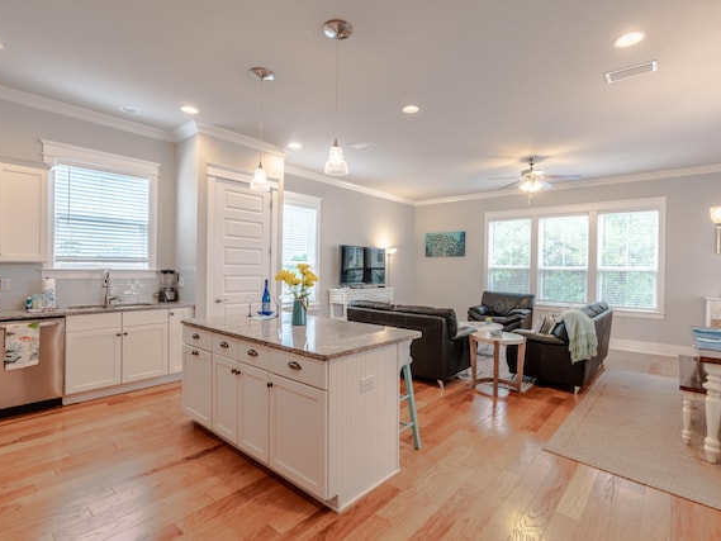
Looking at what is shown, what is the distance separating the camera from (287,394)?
7.33ft

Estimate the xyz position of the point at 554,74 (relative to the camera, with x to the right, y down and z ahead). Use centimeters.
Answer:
(154, -156, 299)

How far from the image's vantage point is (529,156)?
5148 mm

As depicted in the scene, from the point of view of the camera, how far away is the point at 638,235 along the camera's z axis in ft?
19.7

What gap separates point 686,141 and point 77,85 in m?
6.40

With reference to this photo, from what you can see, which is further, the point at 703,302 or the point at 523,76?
the point at 703,302

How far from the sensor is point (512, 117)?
3870 mm

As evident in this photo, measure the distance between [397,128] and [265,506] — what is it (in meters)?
3.73

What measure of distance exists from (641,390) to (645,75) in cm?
314

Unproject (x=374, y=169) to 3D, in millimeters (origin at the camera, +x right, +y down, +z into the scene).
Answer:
(231, -1601, 6070)

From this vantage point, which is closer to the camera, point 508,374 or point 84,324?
point 84,324

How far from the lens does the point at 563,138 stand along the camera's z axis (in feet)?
14.5

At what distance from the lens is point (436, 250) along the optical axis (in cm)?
837

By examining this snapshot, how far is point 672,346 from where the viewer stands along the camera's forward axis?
18.6ft

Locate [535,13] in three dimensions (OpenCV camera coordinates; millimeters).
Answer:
(1067, -1565, 2296)

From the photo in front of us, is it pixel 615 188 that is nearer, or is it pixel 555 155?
pixel 555 155

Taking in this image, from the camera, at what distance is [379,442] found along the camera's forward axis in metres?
2.35

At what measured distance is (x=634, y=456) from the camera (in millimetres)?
2666

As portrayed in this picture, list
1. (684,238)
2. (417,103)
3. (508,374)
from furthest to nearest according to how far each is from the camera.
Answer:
1. (684,238)
2. (508,374)
3. (417,103)

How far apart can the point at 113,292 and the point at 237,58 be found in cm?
289

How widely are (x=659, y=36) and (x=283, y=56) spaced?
259cm

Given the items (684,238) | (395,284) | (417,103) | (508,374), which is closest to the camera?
(417,103)

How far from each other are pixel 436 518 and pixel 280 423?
101 cm
